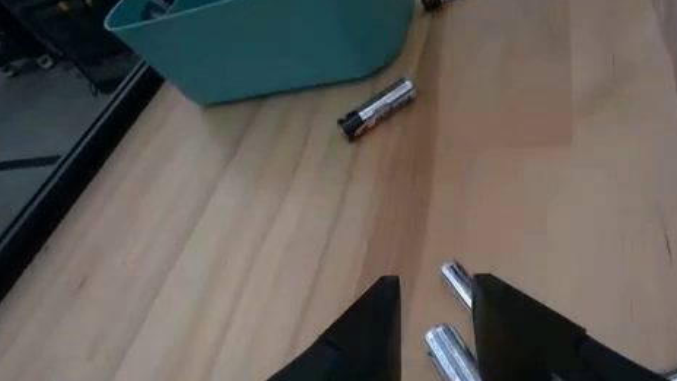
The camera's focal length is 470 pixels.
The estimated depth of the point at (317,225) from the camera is 25cm.
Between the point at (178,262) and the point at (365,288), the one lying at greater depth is the point at (178,262).
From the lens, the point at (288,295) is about 22cm away.
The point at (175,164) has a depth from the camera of 34cm.
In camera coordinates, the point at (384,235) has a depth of 22cm.
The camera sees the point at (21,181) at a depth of 243cm.
